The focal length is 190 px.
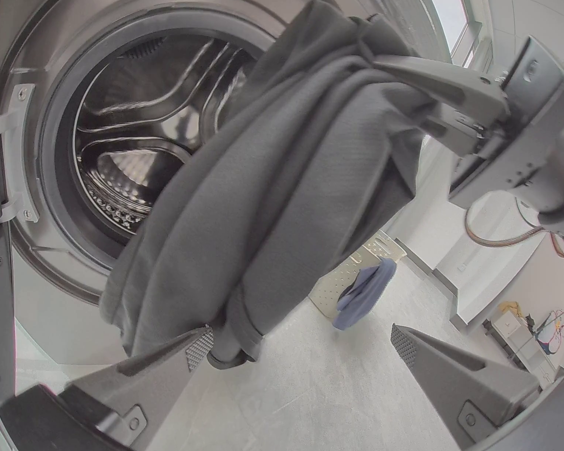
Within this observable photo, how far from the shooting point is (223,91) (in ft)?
1.218

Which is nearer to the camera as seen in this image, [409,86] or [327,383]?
[409,86]

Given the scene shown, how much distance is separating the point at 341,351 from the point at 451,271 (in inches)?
89.66

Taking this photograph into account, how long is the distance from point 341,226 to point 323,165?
26 millimetres

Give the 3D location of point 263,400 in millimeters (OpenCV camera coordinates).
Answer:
(-58, 453, 384)

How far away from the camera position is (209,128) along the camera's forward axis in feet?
1.326

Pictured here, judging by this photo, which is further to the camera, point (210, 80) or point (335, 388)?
point (335, 388)

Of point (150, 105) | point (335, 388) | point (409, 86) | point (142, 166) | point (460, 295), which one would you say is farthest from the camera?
point (460, 295)

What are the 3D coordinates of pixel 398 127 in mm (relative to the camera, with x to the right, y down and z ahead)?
(52, -45, 71)

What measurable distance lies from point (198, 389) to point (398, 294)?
136.4cm

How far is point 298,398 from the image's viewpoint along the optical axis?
16.38 inches

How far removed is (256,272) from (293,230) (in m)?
0.029

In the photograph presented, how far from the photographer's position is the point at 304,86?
7.7 cm

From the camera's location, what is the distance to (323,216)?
0.255 ft

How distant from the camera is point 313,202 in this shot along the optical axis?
7.9 centimetres

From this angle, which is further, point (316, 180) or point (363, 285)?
point (363, 285)

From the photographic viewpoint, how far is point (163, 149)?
38.4 centimetres

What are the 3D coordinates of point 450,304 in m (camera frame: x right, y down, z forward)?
(1.819, 0.853, 1.516)

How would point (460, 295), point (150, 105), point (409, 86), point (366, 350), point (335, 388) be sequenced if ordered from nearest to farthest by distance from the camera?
point (409, 86), point (150, 105), point (335, 388), point (366, 350), point (460, 295)

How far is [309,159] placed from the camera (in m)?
0.082

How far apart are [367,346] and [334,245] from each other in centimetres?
85.5

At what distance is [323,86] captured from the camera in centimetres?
7.5

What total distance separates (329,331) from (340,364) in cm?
14.2
